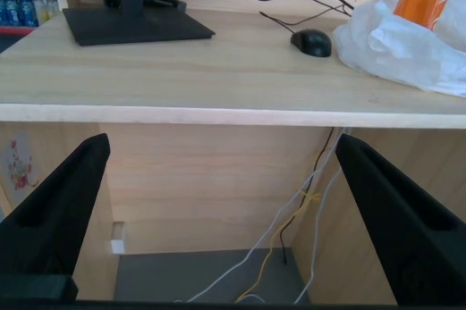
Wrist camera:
**For someone looking through this camera's viewfinder, is the black mouse at (x=312, y=41) on their right or left?**
right

**If the black mouse at (x=312, y=41) started tipping sideways toward the bottle at (x=421, y=4), which side of the black mouse at (x=312, y=41), left or right as the camera sees it, would need a brace?**
right

